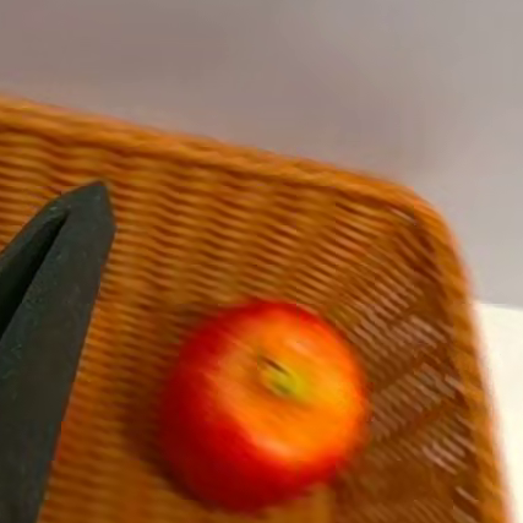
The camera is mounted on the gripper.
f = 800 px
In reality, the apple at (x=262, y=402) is 0.077 meters wide.
